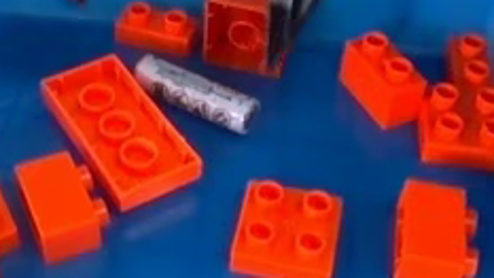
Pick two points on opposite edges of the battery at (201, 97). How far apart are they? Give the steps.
Actual size ~ 4.8 cm
Edge pixels: (134, 69), (251, 118)
Apparent size = sqrt((251 - 134)**2 + (118 - 69)**2) = 127 px
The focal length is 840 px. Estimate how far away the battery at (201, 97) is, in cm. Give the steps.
Depth = focal length * actual size / apparent size = 840 * 4.8 / 127 = 31.7 cm
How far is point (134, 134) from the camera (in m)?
0.28
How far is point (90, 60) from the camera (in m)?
0.33
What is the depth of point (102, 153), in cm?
28.3
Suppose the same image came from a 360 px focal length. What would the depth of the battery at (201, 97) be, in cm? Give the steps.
Depth = focal length * actual size / apparent size = 360 * 4.8 / 127 = 13.6 cm
